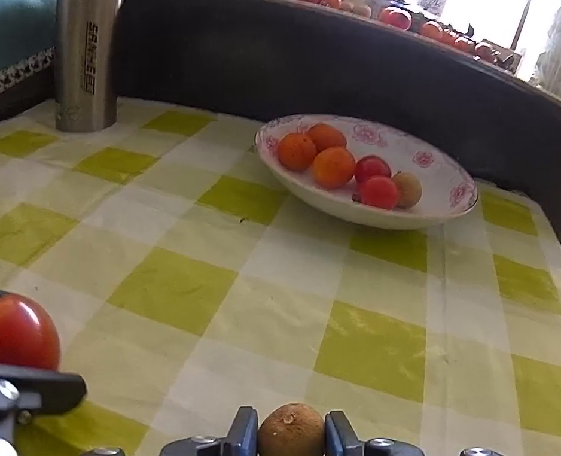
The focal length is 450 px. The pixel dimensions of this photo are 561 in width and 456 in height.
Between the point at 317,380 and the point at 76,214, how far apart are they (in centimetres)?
19.4

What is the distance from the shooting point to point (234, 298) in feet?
0.782

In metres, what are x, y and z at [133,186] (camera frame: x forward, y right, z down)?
(0.324, -0.110, -0.034)

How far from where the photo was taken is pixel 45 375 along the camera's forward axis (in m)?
0.137

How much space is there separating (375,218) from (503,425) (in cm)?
15.4

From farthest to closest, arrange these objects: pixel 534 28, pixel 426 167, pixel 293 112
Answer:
pixel 534 28 → pixel 293 112 → pixel 426 167

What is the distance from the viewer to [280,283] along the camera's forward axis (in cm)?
25.6

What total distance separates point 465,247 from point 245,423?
0.265 meters

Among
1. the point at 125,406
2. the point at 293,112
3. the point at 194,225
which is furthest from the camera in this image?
the point at 293,112

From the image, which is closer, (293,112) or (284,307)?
(284,307)

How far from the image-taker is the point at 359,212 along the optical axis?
0.945 feet

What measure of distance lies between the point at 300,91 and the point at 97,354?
0.346 meters

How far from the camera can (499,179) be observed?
0.441m

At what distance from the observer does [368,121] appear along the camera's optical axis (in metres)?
0.450

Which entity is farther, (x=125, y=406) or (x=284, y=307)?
(x=284, y=307)

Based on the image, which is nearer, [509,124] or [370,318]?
[370,318]

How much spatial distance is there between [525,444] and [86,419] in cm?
20.5

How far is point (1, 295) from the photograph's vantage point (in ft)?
0.512

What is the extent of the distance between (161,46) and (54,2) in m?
0.160

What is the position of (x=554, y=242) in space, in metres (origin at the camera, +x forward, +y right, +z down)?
(0.362, 0.255, 0.003)

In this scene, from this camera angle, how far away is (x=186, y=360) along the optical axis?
0.196 m

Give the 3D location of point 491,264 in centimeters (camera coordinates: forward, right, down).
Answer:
(31.3, 16.1, 2.3)

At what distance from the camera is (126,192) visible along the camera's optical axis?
314 mm
